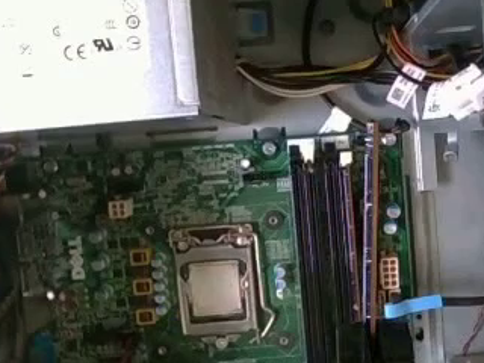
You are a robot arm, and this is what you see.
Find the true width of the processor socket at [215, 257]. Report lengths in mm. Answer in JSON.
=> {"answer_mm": 50}
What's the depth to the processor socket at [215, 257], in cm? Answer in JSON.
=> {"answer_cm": 36.0}
